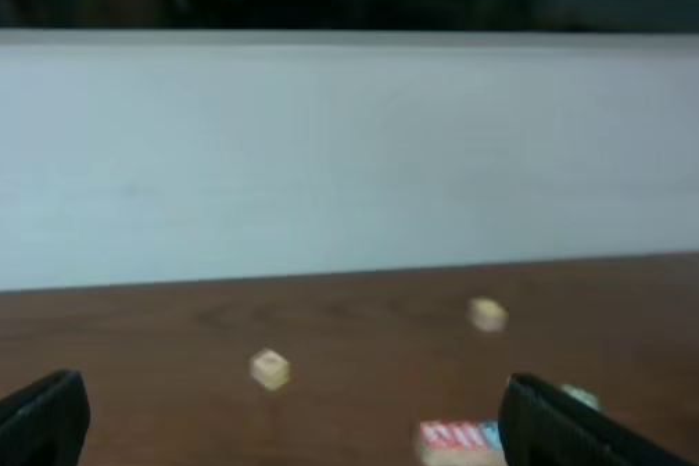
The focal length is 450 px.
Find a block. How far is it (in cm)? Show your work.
Pixel: (269, 366)
Edge pixels: (254, 356), (286, 382)
Span in pixels = √((286 − 254)² + (382 − 356)²) = 41 px
True span ≈ 4.9 cm
Depth = focal length × true span ÷ span in pixels = 450 × 4.9 ÷ 41 = 53.8 cm
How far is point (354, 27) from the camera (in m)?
0.66
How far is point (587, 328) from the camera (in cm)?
65.0
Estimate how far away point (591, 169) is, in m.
0.77
